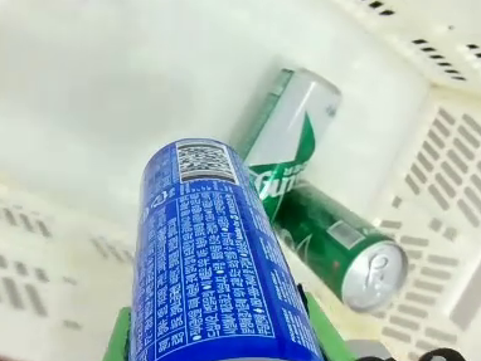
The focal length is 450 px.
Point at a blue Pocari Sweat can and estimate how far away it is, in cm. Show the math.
Position in the image: (214, 267)
Edges: (131, 306), (305, 306)
Size in the image = 305 − 131 = 174 px
True size ≈ 4.7 cm
Distance from the camera = focal length × true size ÷ size in the image = 450 × 4.7 ÷ 174 = 12.2 cm
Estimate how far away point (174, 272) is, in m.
0.122
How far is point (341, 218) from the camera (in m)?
0.289
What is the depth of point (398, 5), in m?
0.252
